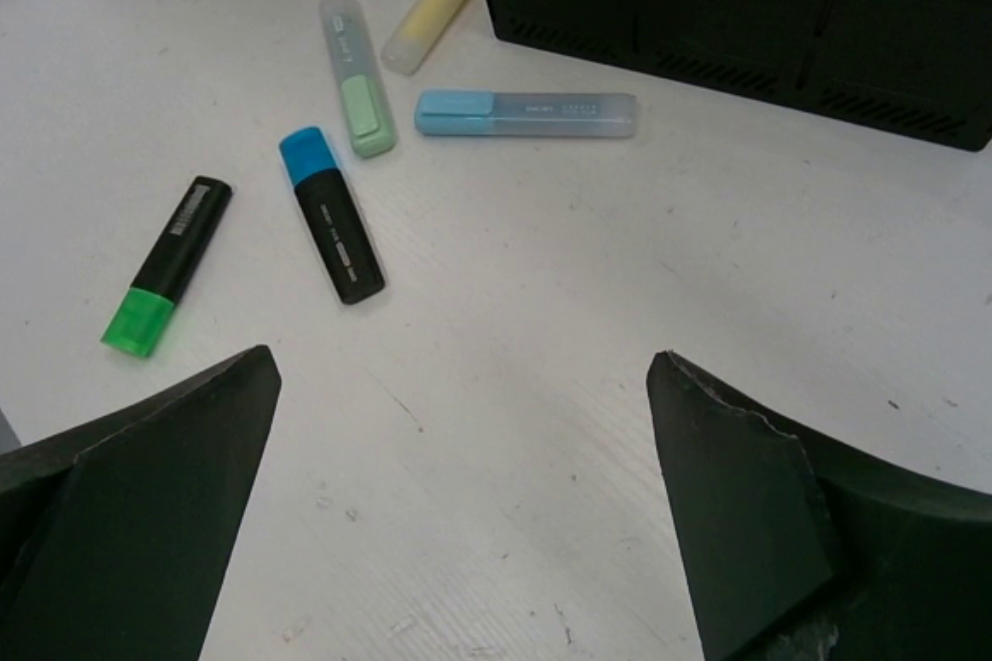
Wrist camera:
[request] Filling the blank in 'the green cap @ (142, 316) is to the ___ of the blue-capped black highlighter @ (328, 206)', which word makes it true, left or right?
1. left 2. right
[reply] 1
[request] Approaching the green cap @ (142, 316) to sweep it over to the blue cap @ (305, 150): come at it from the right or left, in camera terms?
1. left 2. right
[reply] 1
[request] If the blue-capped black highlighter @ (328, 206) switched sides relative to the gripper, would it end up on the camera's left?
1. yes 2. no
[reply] 2
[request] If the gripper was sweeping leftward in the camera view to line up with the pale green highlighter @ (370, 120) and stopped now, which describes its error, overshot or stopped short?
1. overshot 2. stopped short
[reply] 2
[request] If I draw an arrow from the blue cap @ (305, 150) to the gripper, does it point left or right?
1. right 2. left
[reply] 1
